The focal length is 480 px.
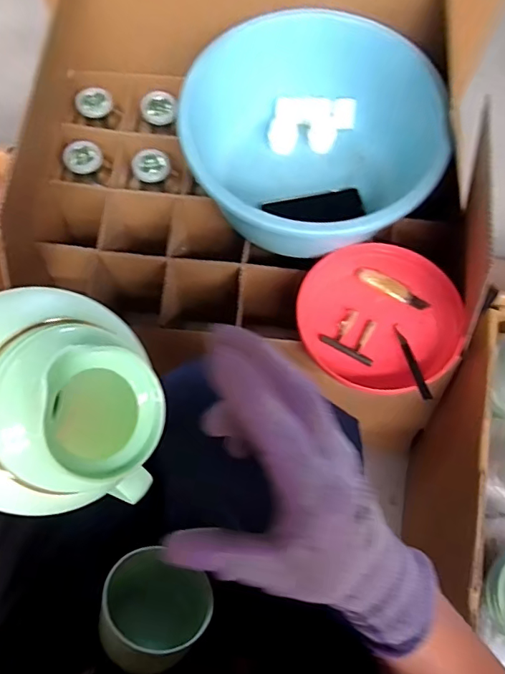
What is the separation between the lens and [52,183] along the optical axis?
0.83 metres

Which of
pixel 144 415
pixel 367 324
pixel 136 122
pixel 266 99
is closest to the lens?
pixel 144 415

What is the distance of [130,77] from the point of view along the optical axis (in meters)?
0.91

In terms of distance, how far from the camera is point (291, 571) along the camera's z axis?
0.22m

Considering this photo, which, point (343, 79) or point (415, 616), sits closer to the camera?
point (415, 616)

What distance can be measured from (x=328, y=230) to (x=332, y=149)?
0.814 ft

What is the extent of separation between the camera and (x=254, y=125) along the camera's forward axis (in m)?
0.84

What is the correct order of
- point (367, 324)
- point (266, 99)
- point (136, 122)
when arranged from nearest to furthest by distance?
point (367, 324), point (266, 99), point (136, 122)

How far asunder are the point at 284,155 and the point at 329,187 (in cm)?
9.0

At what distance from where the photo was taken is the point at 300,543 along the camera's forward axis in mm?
220

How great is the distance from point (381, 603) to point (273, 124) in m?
0.78

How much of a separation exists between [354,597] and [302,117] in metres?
0.79

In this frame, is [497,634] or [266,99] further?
[266,99]

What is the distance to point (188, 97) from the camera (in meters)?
0.74

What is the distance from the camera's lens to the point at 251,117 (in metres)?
0.83

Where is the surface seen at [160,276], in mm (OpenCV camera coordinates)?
(-147, -88, 795)

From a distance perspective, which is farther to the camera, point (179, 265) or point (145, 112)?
point (145, 112)

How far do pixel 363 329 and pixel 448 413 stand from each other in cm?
18.4

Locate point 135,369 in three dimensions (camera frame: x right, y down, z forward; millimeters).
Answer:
(-57, 18, 236)

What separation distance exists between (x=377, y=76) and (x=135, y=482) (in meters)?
0.76

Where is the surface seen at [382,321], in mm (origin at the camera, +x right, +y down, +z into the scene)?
(195, -17, 750)

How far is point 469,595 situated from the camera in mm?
539

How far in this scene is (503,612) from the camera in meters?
0.54
